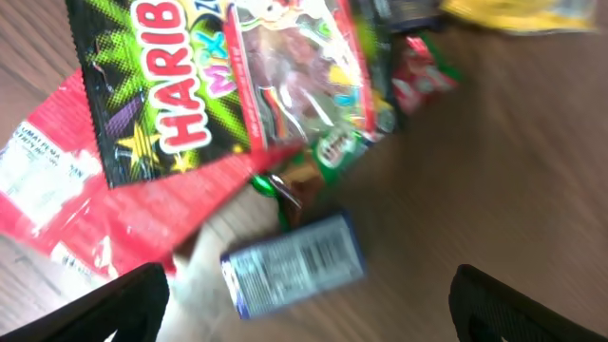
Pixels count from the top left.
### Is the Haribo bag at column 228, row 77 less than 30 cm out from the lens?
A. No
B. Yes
B

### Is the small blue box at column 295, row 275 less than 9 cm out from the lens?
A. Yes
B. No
B

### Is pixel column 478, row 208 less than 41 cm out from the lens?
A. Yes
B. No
A

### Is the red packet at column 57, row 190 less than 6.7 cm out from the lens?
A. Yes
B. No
B

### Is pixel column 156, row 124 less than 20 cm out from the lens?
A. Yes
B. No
A

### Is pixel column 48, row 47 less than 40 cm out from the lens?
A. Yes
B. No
A

